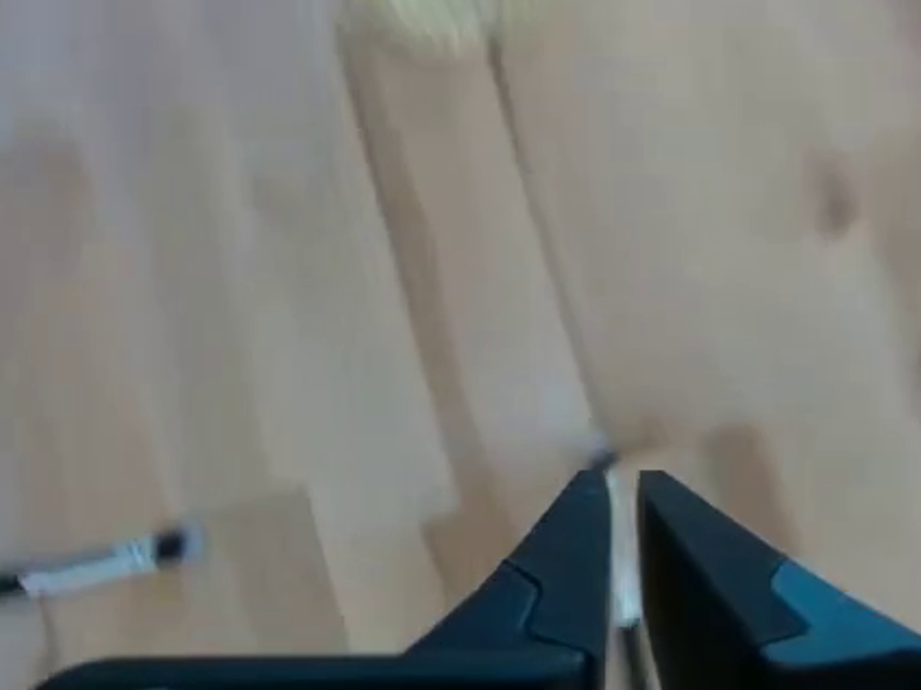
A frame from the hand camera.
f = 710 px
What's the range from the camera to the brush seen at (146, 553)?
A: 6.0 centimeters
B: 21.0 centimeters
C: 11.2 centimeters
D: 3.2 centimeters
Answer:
B
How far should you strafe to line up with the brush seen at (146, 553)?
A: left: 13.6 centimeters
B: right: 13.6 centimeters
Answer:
A
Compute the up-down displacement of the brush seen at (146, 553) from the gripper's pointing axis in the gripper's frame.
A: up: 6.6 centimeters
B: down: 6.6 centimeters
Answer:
B
